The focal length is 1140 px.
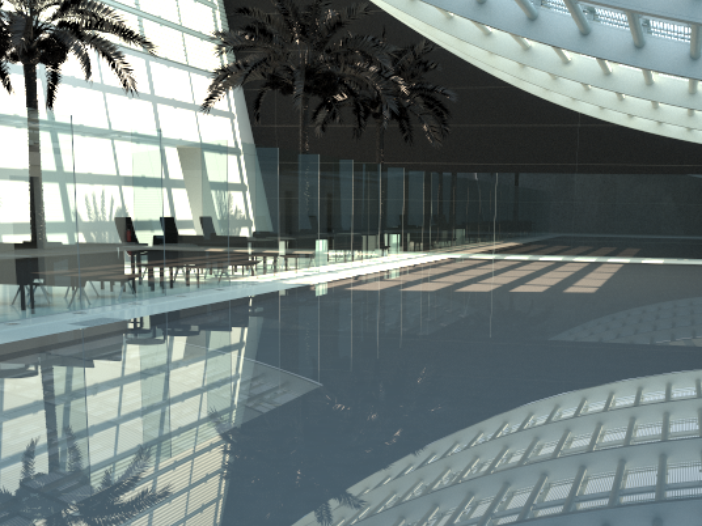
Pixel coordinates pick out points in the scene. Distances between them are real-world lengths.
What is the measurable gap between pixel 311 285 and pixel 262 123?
20112 millimetres

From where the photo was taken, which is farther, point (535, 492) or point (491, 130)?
point (491, 130)

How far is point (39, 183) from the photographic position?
1568 centimetres

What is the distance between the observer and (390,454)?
722cm

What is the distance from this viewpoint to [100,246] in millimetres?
17239

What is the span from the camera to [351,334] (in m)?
14.3

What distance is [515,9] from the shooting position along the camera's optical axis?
21.3 m

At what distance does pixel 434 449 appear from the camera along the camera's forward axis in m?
7.40

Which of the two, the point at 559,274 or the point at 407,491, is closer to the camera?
the point at 407,491

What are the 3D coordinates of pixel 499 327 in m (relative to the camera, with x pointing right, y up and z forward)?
(1.99, -0.85, 15.40)

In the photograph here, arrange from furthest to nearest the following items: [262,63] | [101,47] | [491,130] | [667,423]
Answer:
[491,130]
[262,63]
[101,47]
[667,423]

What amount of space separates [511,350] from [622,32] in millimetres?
9654

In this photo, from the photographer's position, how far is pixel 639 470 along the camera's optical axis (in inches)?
269

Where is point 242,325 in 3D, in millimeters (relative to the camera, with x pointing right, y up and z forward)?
(-1427, -820, 15295)

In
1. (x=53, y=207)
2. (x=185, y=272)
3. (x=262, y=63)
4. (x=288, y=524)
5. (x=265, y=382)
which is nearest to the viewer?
(x=288, y=524)

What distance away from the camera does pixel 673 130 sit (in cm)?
3812

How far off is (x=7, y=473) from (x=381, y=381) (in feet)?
14.5

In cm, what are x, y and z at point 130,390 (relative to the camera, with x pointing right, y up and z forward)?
(-187, -107, 970)

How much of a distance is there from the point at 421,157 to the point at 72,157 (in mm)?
25307

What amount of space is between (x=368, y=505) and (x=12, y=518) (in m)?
1.81

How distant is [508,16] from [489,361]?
10.9 metres

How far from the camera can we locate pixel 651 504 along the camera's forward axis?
19.7 feet

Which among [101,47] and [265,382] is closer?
[265,382]
